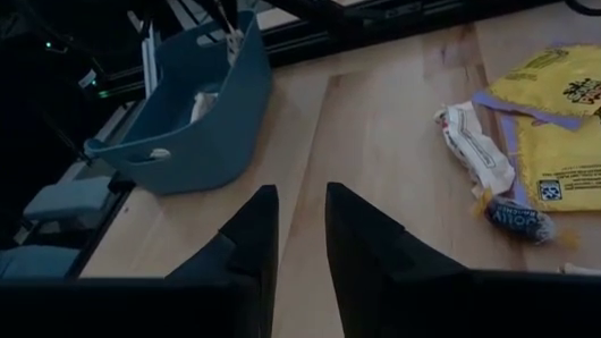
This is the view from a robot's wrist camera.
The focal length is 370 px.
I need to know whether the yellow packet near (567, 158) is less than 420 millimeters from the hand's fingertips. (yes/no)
yes
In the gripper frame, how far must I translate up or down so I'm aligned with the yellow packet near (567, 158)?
down 28 millimeters
